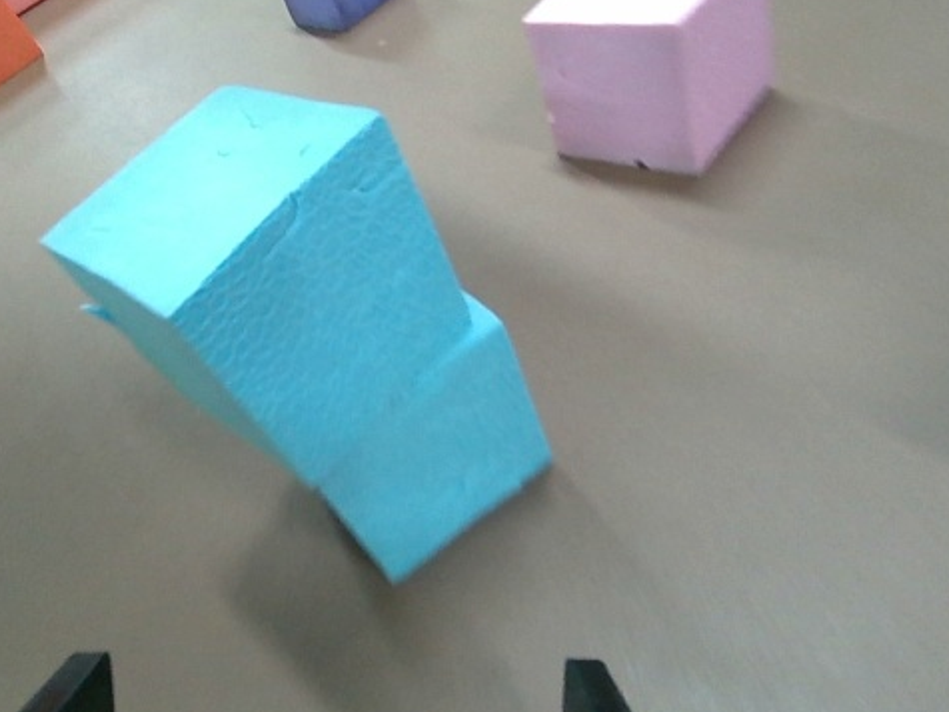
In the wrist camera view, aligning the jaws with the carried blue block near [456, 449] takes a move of 27mm right and 39mm up.
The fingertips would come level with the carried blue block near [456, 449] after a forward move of 51mm.
